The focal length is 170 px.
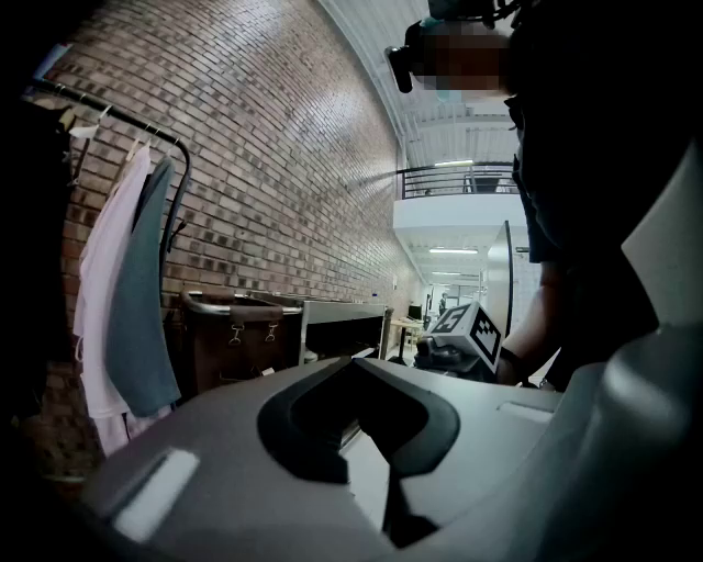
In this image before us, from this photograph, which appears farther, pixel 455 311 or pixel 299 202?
pixel 299 202

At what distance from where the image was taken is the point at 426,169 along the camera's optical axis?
3032 millimetres

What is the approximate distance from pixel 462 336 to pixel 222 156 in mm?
1075

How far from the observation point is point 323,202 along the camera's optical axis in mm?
1275

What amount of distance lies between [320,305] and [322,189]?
3.520 feet

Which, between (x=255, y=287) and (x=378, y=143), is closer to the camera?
(x=255, y=287)

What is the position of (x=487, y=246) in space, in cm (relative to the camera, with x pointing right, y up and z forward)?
(304.9, 74.0, 305.8)

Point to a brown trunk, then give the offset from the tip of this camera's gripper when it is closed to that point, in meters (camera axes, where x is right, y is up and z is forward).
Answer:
(236, 341), offset (-0.298, -0.106, 0.249)

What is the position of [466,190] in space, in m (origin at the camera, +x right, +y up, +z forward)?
(2.298, 1.776, 2.672)

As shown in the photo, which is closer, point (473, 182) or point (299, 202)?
point (299, 202)

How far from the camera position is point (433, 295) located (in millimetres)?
5251

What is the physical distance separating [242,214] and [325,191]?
775 millimetres

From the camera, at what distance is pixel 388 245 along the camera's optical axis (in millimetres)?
2850

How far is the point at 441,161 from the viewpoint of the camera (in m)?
3.93

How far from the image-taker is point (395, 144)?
3331mm

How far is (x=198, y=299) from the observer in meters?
0.55

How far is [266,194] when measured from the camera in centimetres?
83.2

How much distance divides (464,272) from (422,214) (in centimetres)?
328.7
